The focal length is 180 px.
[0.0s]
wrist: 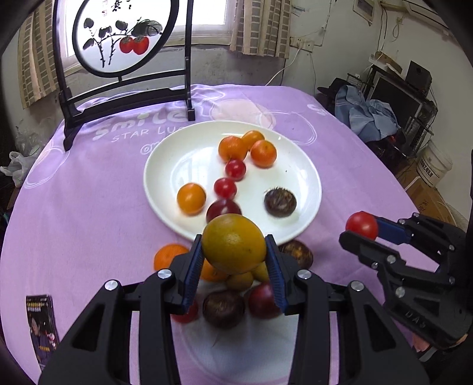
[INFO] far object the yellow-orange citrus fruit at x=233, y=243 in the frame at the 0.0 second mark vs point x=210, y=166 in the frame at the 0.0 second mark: point x=210, y=166 in the frame at the 0.0 second mark
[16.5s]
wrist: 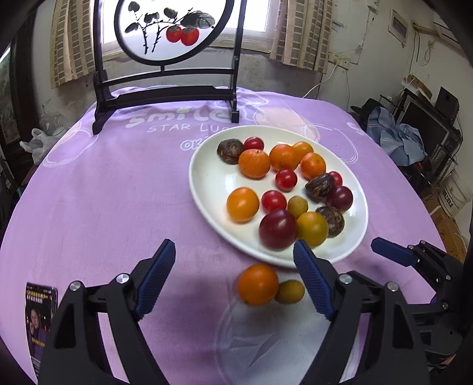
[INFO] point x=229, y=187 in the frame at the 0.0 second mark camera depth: 22.8 cm
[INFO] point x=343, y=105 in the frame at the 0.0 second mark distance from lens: 86.8 cm
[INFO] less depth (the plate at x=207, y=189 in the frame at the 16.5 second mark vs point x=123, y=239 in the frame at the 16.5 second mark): point x=123, y=239 in the frame at the 16.5 second mark
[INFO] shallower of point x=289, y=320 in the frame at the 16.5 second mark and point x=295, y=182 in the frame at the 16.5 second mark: point x=289, y=320 in the frame at the 16.5 second mark
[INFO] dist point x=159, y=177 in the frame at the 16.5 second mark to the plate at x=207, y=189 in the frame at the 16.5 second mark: 8.2 cm
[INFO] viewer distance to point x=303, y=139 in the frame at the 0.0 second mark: 36.9 cm
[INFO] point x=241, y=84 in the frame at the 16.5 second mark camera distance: 93.6 cm
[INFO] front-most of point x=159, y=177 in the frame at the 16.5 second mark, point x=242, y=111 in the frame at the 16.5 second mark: point x=159, y=177 in the frame at the 16.5 second mark
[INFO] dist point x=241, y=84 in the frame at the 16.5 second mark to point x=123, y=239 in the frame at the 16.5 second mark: 105.2 cm
